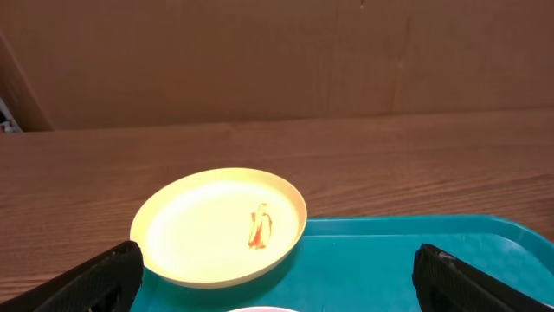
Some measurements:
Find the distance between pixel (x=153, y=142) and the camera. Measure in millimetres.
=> Its depth is about 538 mm.
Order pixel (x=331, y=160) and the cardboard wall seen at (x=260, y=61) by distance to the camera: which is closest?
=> Pixel (x=331, y=160) is in front.
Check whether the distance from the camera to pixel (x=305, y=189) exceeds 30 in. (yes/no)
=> no
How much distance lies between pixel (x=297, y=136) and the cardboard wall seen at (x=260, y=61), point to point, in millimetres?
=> Around 167 mm, point to point.
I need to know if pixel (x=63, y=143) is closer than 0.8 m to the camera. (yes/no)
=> yes
